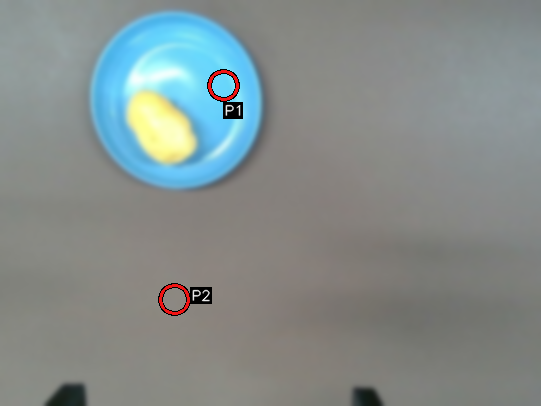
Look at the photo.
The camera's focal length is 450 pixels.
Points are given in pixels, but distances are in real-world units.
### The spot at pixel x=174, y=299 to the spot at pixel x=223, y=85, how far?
Around 0.284m, point to point.

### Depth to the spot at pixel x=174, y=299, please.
About 0.596m from the camera.

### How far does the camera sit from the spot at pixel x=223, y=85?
It's about 0.549m away.

